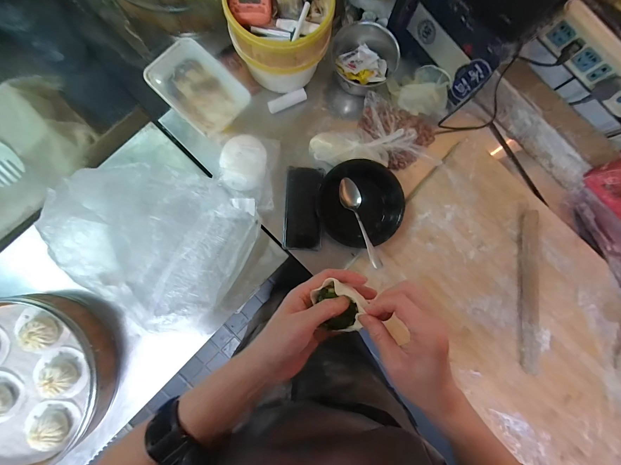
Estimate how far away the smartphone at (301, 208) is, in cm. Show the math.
Edges: (306, 167), (301, 250)
True size parallel to the image plane ≈ 16.6 cm
Size in the image = √((306 - 301)² + (250 - 167)²) = 83 px
Focal length ≈ 270 px
Depth = focal length × true size / size in the image = 270 × 16.6 / 83 = 54.0 cm
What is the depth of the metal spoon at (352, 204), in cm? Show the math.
Edges: (345, 177), (374, 268)
True size parallel to the image plane ≈ 18.4 cm
Size in the image = √((374 - 345)² + (268 - 177)²) = 96 px
Depth = focal length × true size / size in the image = 270 × 18.4 / 96 = 51.8 cm
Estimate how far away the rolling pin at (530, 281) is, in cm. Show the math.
Edges: (528, 209), (527, 372)
True size parallel to the image plane ≈ 32.3 cm
Size in the image = √((528 - 527)² + (372 - 209)²) = 163 px
Depth = focal length × true size / size in the image = 270 × 32.3 / 163 = 53.5 cm
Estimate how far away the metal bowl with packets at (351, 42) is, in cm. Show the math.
Edges: (364, 21), (364, 95)
True size parallel to the image plane ≈ 14.9 cm
Size in the image = 95 - 21 = 74 px
Depth = focal length × true size / size in the image = 270 × 14.9 / 74 = 54.4 cm
